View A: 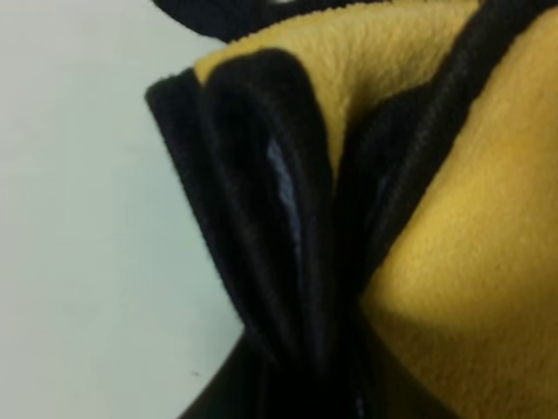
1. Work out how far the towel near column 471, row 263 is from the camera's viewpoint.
11.9cm
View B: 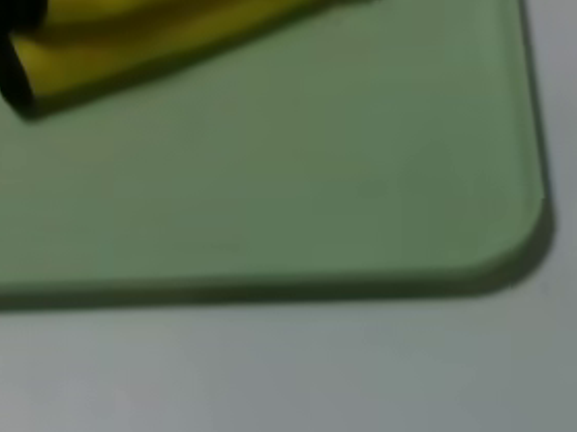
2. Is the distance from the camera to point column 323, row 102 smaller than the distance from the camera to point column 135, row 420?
No
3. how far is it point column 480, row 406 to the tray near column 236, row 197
11.7cm
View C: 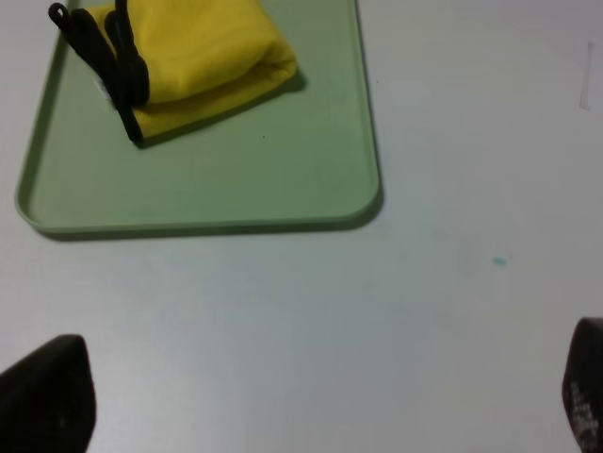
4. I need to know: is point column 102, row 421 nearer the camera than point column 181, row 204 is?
Yes
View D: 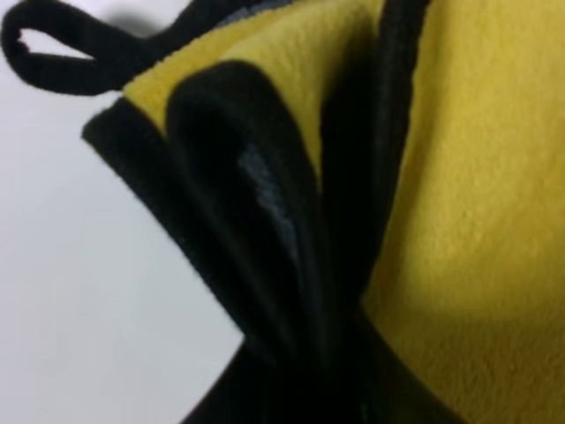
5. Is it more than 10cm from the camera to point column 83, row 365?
Yes
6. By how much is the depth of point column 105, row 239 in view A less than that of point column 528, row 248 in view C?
22.9cm
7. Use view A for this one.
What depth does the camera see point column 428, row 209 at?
11.8cm
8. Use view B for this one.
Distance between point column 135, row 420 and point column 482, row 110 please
17.1cm
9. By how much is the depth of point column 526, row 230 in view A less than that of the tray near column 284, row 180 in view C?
32.3cm
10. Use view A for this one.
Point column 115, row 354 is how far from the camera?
19.6cm
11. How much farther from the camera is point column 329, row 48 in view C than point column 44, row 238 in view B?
7.3cm
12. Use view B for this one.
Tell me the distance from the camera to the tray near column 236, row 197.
44.9cm
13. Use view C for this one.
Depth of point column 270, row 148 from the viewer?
45.8cm
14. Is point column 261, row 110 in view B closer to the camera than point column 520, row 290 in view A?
No
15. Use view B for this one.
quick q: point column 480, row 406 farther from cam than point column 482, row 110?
No
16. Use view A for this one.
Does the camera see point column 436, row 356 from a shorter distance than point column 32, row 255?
Yes
